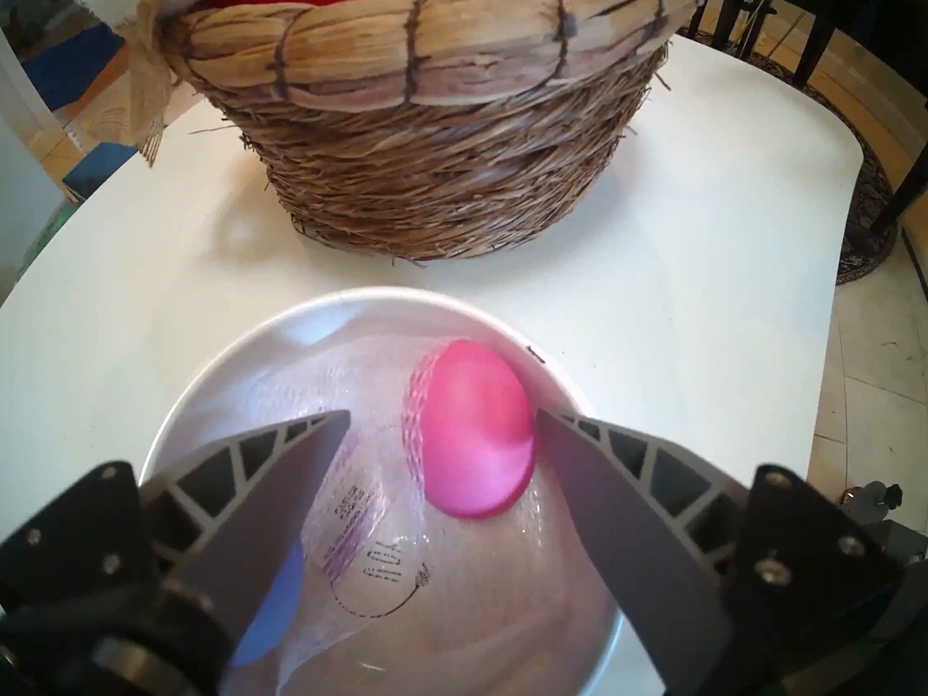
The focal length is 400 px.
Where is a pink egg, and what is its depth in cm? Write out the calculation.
Position in the image: (469, 431)
Edges: (453, 340), (485, 518)
Span in the image = √((485 − 453)² + (518 − 340)²) = 181 px
Real span ≈ 5.5 cm
Depth = focal length × real span / span in the image = 400 × 5.5 / 181 = 12.2 cm
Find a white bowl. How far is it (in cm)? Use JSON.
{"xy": [240, 347], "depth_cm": 12.9}
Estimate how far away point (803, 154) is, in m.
0.24
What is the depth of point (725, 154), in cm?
23.6
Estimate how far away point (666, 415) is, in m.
0.16
